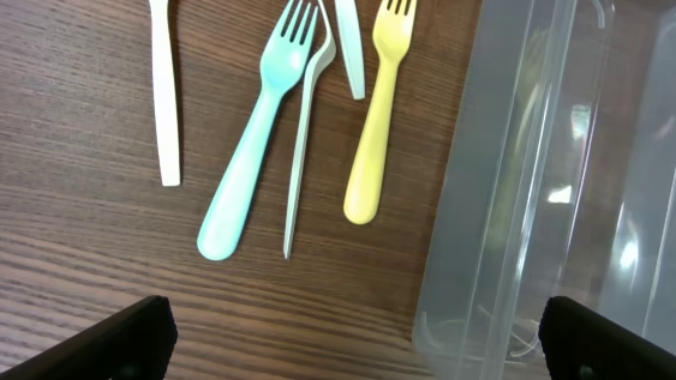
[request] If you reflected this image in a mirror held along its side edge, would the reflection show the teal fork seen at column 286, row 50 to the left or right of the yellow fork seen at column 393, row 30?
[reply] right
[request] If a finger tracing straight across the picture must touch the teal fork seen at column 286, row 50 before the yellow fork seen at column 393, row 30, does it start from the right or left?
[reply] left
